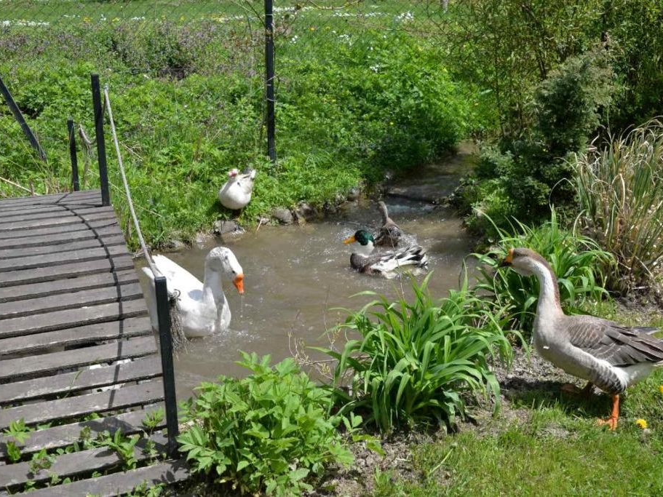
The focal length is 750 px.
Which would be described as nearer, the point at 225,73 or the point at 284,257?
the point at 284,257

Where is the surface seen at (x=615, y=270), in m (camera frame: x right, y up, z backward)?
(2.26, -0.17, -5.92)

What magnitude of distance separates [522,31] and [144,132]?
16.4 feet

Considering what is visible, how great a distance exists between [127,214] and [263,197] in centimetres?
189

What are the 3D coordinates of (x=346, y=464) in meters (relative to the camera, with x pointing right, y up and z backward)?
(0.07, -1.04, -3.59)

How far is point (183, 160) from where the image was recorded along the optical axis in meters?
9.64

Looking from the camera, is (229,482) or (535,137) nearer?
(229,482)

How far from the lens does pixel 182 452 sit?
11.9ft

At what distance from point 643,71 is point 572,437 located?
642 centimetres

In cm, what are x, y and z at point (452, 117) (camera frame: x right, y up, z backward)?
(192, 208, -1187)

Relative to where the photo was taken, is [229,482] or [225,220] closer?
[229,482]

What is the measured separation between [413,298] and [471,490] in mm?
3661

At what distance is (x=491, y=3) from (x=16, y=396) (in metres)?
7.43

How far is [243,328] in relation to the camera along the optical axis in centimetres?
677

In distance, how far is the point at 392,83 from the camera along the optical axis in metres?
12.2

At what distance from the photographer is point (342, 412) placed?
418cm

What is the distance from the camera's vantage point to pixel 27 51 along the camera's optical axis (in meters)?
12.8

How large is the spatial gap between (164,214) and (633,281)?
5.10 m

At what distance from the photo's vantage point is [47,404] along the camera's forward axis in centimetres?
380

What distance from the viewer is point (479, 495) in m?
3.71

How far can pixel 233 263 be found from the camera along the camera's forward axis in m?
6.25

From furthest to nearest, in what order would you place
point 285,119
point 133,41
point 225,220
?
point 133,41, point 285,119, point 225,220

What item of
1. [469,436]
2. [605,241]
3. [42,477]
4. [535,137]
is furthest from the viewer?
[535,137]
